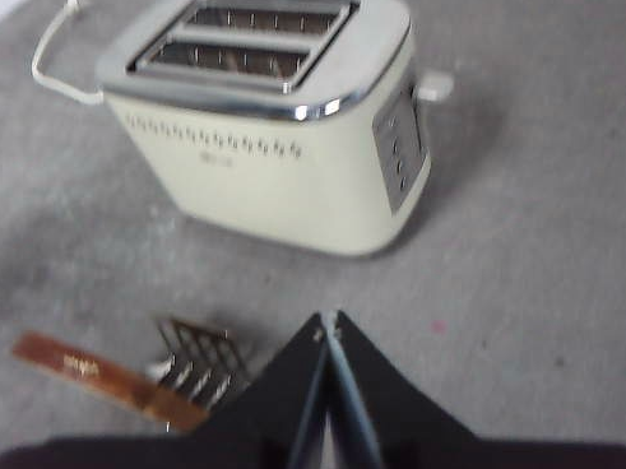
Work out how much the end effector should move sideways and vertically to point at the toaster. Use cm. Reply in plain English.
4.0 centimetres left and 0.5 centimetres up in the end effector's frame.
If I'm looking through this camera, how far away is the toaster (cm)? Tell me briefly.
38.1 centimetres or so.
